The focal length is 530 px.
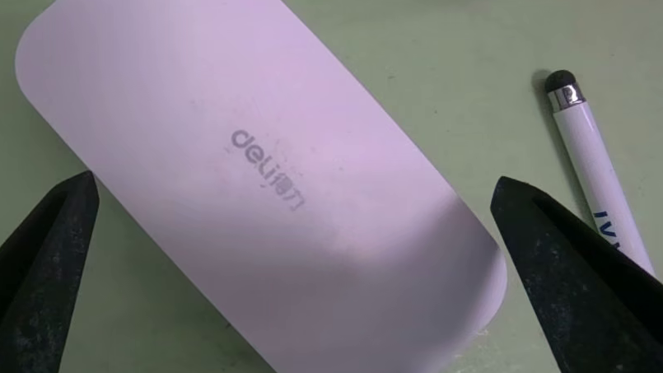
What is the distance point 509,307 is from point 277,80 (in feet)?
0.32

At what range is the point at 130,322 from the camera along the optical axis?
144 millimetres

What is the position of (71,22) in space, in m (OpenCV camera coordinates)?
(-0.064, -0.040, 0.124)

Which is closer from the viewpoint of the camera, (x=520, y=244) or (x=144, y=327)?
(x=520, y=244)

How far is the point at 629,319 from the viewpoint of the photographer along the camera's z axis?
0.09 meters

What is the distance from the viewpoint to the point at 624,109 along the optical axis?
0.18m

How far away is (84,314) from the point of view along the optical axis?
14.2 cm

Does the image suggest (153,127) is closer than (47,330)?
No

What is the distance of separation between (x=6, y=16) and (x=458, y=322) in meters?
0.15

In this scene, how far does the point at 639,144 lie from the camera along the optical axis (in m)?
0.18

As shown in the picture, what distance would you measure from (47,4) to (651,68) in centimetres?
18.5

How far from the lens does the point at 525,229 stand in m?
0.11

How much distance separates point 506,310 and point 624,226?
0.135ft

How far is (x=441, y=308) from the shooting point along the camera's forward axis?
0.436 ft

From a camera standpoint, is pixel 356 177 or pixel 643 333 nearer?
pixel 643 333

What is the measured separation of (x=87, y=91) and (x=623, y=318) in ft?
0.38

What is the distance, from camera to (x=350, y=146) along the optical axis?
0.13 meters

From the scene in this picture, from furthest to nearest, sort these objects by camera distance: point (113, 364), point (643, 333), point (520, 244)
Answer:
1. point (113, 364)
2. point (520, 244)
3. point (643, 333)

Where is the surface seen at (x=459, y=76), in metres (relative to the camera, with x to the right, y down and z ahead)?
(0.038, -0.033, 0.169)

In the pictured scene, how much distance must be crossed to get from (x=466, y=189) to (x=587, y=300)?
76 millimetres

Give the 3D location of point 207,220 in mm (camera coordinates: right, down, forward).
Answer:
(-29, 8, 122)

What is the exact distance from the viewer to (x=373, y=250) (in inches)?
5.09

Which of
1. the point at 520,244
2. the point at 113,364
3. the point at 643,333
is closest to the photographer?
the point at 643,333
